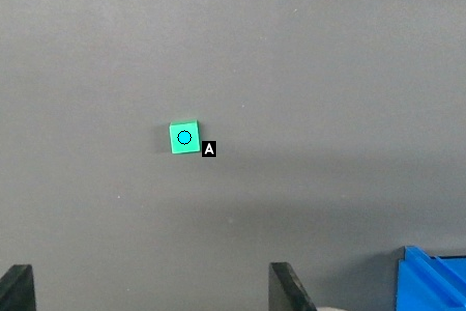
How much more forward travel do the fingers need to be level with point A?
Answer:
13.8 in
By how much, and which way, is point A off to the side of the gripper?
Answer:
Right: 0.7 in
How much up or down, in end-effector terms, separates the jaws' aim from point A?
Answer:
Up: 1.3 in
